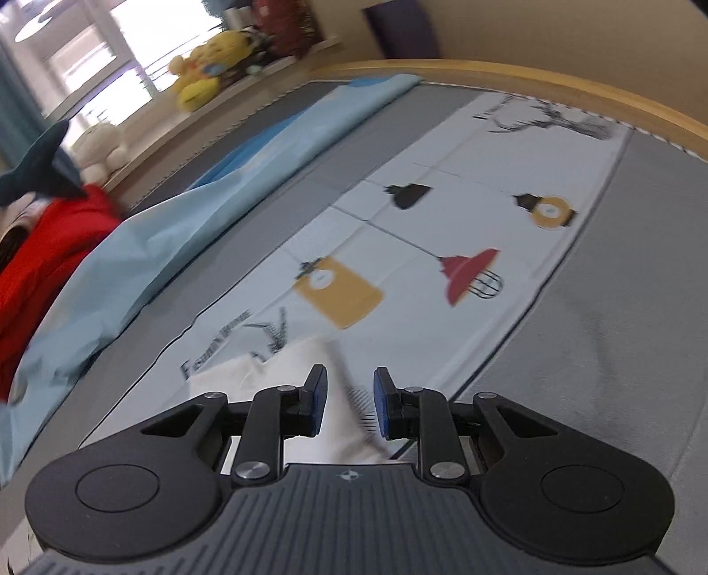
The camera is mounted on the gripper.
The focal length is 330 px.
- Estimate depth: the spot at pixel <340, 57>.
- The depth is 41.4 in.
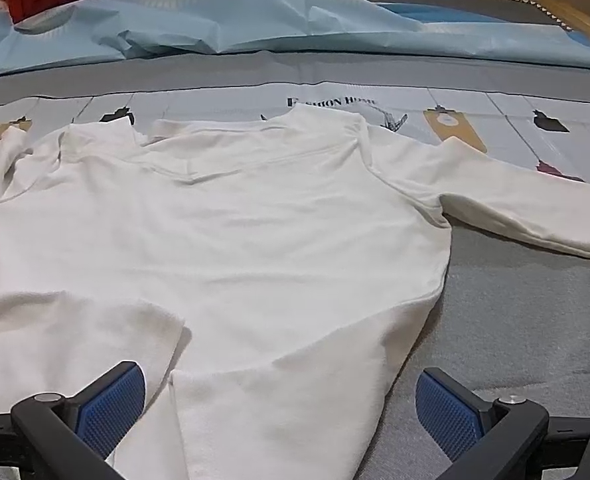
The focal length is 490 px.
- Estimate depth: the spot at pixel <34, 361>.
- The depth is 12.4 in.
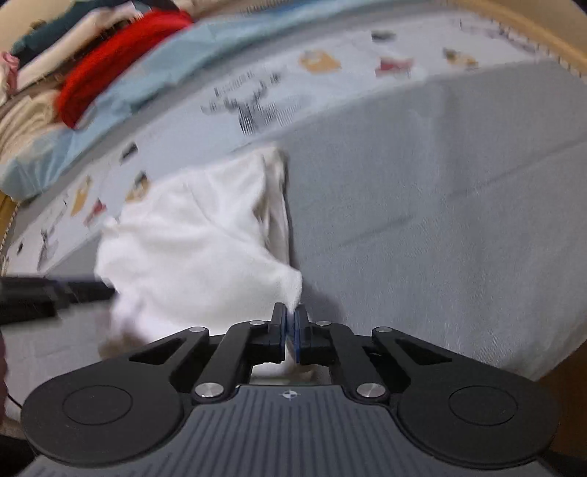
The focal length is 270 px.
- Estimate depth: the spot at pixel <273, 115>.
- The depth is 15.2 in.
